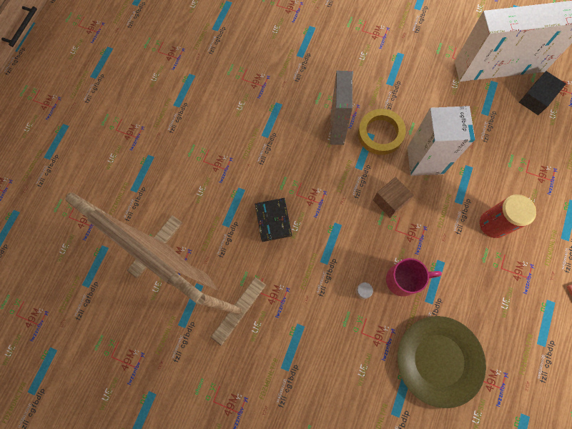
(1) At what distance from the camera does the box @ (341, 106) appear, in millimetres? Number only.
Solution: 851
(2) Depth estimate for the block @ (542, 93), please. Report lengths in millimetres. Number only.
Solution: 990
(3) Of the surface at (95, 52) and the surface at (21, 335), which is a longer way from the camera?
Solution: surface at (95, 52)
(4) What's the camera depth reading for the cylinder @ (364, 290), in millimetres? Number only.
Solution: 894
